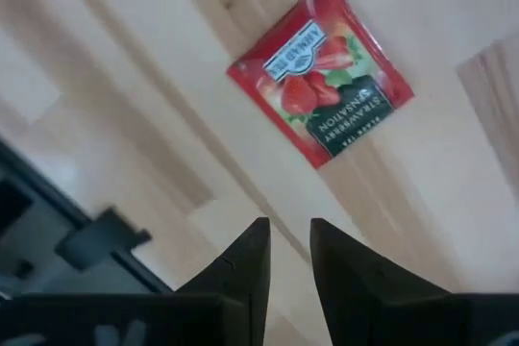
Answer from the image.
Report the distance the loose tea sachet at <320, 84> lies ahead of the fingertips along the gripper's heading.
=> 7.3 centimetres
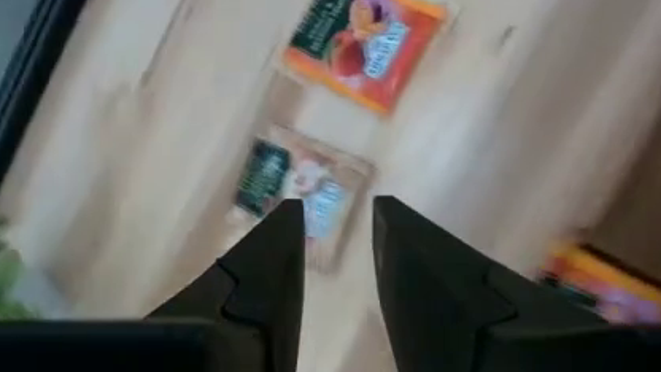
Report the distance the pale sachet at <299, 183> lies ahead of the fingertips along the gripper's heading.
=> 17.1 centimetres
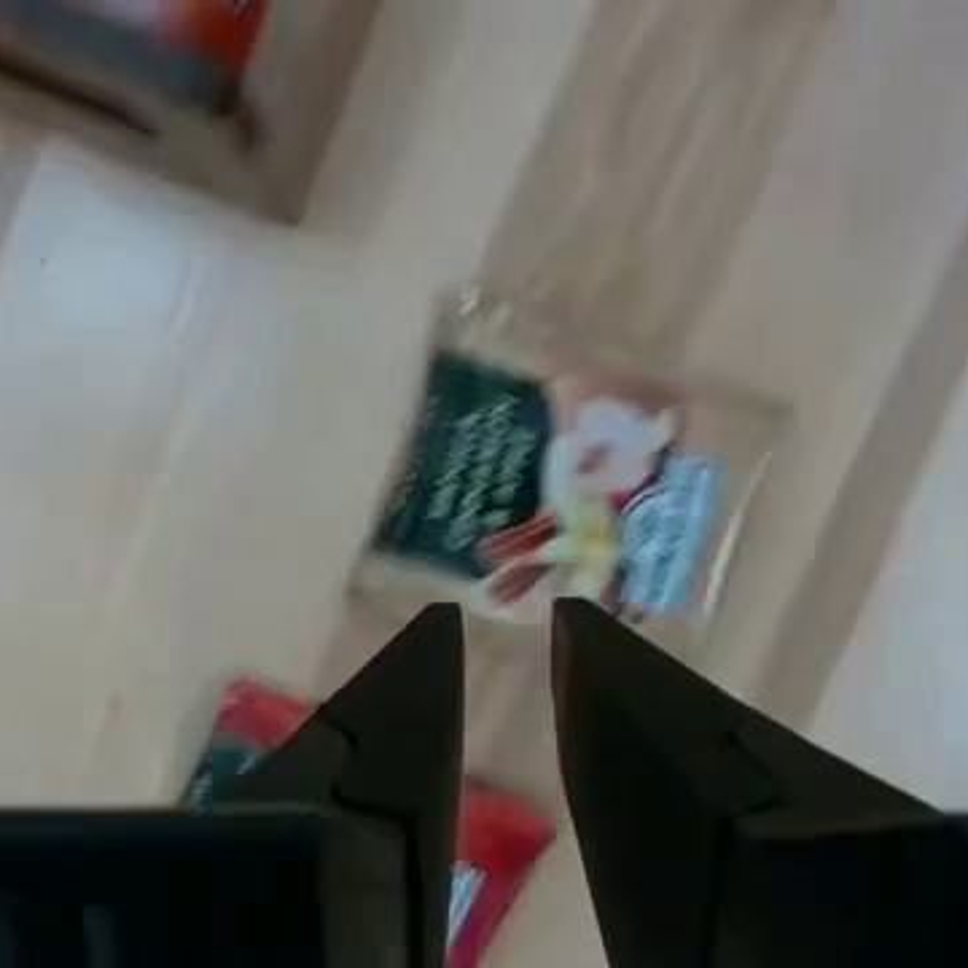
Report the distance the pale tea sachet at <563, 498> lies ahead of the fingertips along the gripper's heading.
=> 7.2 centimetres
